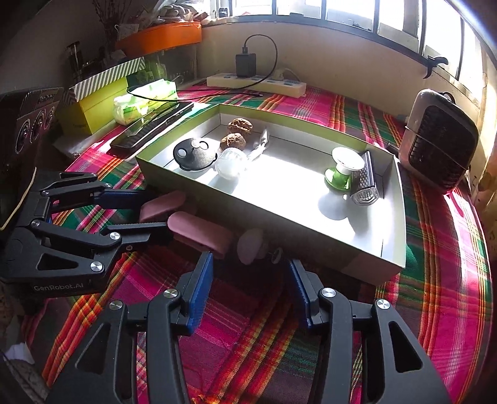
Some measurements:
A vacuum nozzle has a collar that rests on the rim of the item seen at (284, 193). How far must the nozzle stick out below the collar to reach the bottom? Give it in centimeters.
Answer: ~3.5 cm
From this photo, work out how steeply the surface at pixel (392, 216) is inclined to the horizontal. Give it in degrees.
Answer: ~89 degrees
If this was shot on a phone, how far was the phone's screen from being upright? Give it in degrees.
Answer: ~49 degrees
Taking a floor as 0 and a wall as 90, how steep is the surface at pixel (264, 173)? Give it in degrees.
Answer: ~1 degree
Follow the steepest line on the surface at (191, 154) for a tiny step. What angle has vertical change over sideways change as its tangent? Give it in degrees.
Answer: ~30 degrees
